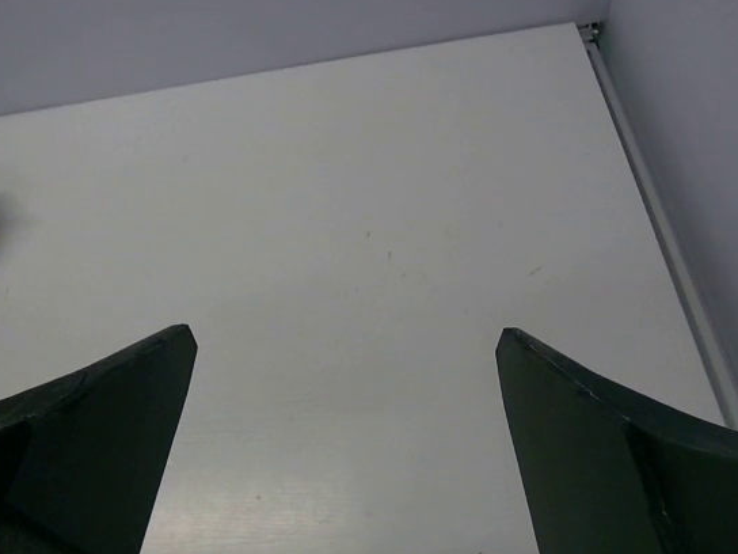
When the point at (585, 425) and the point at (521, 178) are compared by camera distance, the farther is the point at (521, 178).
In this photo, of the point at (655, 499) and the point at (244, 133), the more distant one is the point at (244, 133).
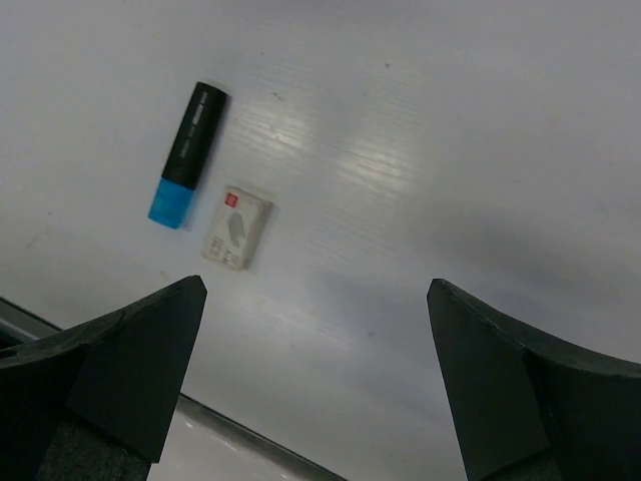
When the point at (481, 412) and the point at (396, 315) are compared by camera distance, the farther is the point at (396, 315).
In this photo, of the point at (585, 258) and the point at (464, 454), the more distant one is the point at (585, 258).
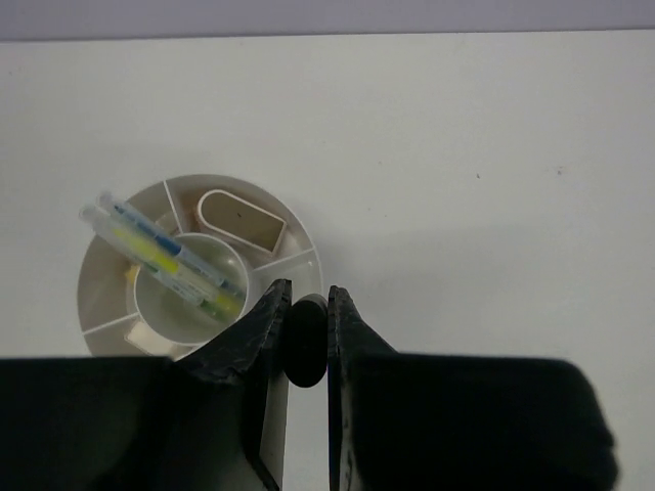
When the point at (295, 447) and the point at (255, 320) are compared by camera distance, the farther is the point at (295, 447).
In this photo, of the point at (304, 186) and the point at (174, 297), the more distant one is the point at (304, 186).
